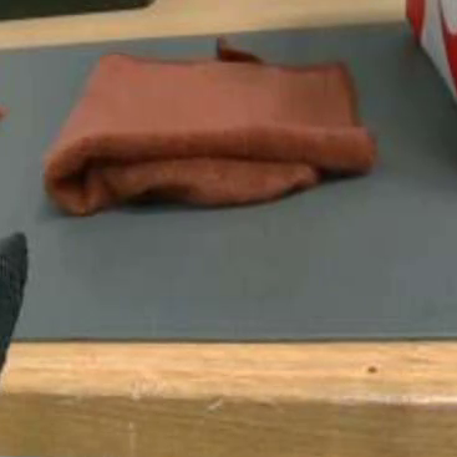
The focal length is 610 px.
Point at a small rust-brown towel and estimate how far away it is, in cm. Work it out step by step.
Position in the image: (233, 128)
Edges: (60, 134), (356, 114)
Size in pixels = sqrt((356 - 60)^2 + (134 - 114)^2) = 297 px
Real size ≈ 15.7 cm
Distance from the camera = focal length * real size / size in pixels = 610 * 15.7 / 297 = 32.2 cm
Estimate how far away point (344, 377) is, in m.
0.195
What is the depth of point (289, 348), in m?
0.210
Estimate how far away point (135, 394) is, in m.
0.200
